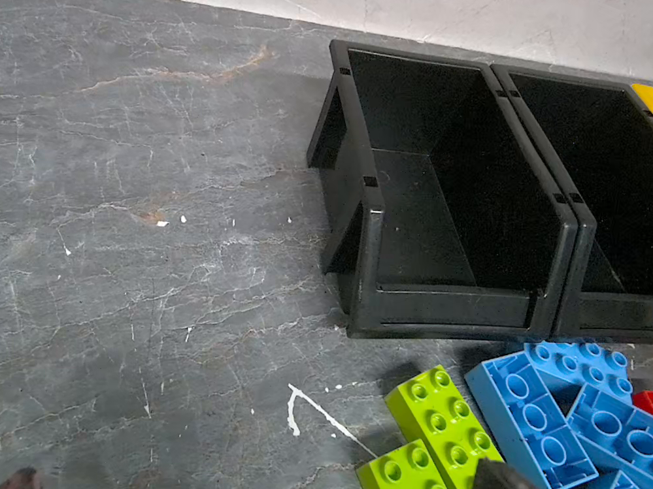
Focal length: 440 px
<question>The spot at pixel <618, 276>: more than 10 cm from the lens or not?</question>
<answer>yes</answer>
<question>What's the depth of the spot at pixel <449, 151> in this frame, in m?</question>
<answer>roughly 0.360 m</answer>
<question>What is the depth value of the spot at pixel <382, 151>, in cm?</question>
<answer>roughly 37.4 cm</answer>
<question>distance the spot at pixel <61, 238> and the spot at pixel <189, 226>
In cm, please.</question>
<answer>roughly 7.9 cm</answer>
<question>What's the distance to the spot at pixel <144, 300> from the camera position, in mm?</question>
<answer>roughly 243 mm</answer>
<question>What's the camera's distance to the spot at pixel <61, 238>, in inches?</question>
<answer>roughly 9.8 in</answer>
